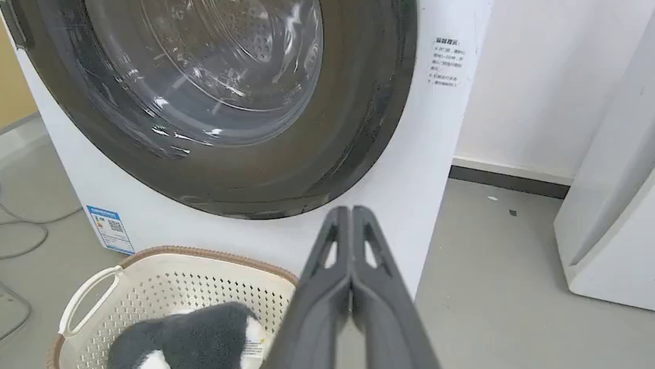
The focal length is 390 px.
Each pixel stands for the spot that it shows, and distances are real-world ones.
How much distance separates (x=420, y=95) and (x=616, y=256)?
0.504m

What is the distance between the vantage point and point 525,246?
0.833 metres

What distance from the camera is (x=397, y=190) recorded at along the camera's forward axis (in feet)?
1.571

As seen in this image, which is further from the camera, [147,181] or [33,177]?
[33,177]

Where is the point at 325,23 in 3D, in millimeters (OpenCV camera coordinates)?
(-2, -155, 371)

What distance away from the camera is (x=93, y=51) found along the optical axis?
0.499m

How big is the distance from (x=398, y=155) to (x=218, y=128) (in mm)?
251

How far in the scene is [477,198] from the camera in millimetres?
968

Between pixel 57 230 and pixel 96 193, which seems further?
pixel 57 230

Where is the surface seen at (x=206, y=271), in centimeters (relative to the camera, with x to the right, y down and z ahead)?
(-19.1, 13.8, 61.0)

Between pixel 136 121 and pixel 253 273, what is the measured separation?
0.890 feet

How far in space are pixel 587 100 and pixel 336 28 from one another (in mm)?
726

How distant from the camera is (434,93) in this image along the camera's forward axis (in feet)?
1.301

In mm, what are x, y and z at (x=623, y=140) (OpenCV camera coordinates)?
(491, -74, 608)

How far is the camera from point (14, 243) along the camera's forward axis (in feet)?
2.699

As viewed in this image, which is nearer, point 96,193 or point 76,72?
point 76,72

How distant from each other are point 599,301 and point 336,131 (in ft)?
2.168

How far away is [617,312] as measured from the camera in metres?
0.688

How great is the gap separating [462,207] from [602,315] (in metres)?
0.367

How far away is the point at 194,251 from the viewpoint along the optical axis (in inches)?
23.36

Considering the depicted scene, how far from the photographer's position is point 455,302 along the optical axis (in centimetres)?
71.3

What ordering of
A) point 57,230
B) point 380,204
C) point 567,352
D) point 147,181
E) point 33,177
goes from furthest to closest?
point 33,177 > point 57,230 > point 567,352 > point 147,181 > point 380,204

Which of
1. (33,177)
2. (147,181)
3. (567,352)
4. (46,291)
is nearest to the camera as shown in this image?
(147,181)
